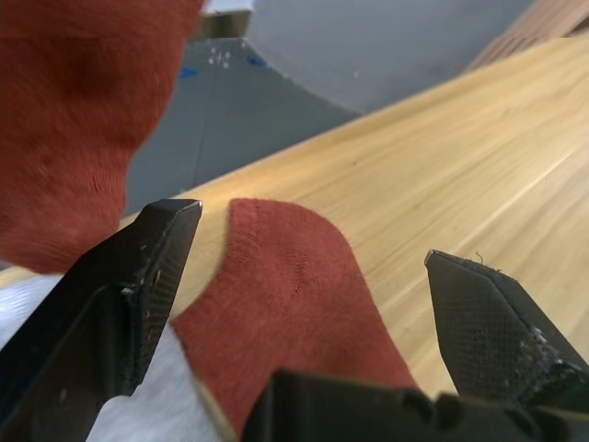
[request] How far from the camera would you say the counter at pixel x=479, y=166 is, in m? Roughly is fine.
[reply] Estimated at 0.26 metres.
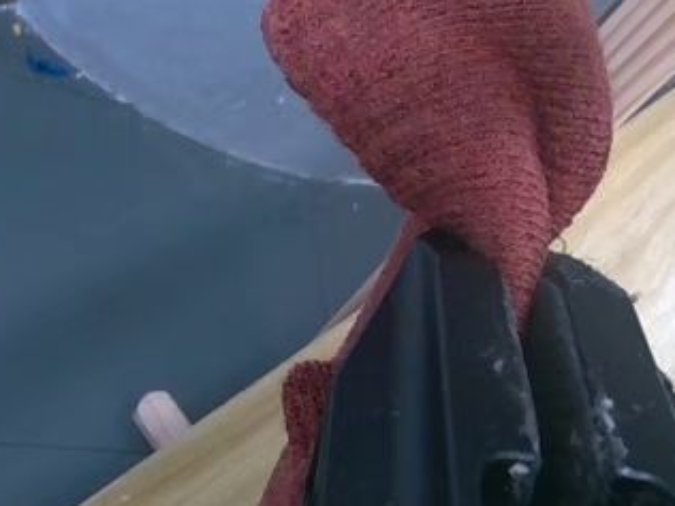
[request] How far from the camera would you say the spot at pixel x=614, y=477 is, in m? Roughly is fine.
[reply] Estimated at 0.06 metres.
